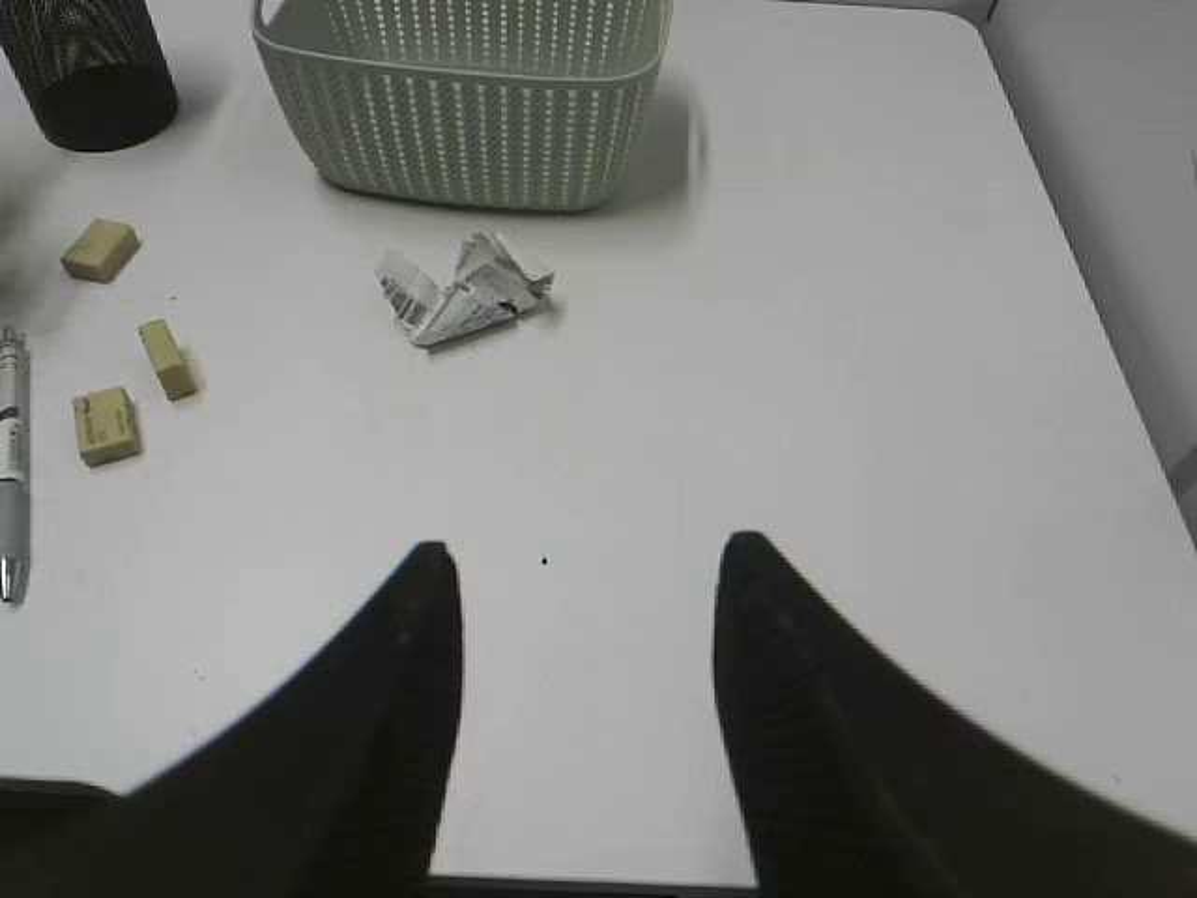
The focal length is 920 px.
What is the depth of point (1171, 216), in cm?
46.7
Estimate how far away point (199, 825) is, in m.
0.063
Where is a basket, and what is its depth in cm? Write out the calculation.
Location: (500, 103)
Edge pixels: (281, 105), (648, 105)
Apparent size = 648 - 281 = 367 px
Actual size: about 18.3 cm
Depth = focal length * actual size / apparent size = 920 * 18.3 / 367 = 45.9 cm
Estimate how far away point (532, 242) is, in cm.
49.2
